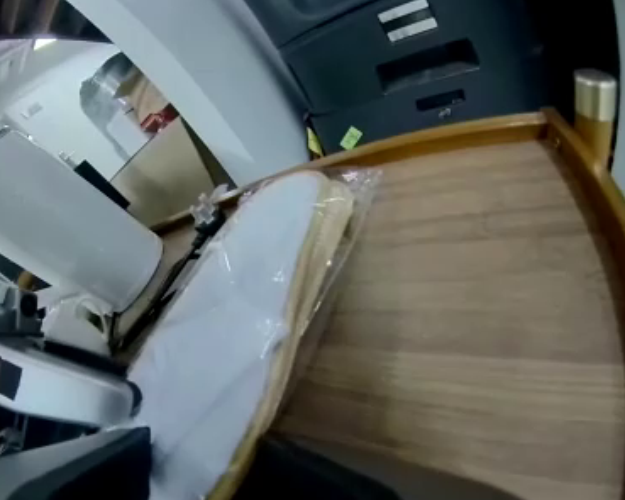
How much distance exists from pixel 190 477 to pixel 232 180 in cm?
70.5

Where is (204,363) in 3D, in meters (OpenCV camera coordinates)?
(-0.043, 0.047, 0.092)

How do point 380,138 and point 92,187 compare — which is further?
point 380,138

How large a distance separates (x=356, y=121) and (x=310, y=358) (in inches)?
24.45

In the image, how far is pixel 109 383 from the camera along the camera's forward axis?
85 millimetres

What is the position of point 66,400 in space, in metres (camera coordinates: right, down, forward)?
(-0.111, 0.068, 0.068)

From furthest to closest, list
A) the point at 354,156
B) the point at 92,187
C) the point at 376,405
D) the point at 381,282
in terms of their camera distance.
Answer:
the point at 92,187 → the point at 354,156 → the point at 381,282 → the point at 376,405

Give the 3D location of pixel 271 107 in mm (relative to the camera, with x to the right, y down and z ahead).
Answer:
(-95, -426, 754)

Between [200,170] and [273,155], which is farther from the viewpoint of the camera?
[273,155]

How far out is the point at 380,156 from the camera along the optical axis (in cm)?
20.5

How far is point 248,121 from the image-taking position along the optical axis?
2.088 ft

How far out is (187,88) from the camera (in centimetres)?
50.3

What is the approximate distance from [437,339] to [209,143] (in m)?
0.65

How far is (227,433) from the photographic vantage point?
75mm

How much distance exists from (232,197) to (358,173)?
130mm

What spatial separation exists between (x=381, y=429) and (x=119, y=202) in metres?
0.64

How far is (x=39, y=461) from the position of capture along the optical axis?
24mm

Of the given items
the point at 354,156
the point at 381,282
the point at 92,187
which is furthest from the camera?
the point at 92,187

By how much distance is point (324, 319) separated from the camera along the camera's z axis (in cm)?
13.8

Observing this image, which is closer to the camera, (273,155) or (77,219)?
(77,219)

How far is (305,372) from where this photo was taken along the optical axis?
120 mm

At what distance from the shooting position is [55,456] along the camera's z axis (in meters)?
0.03

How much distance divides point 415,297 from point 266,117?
73.0 centimetres
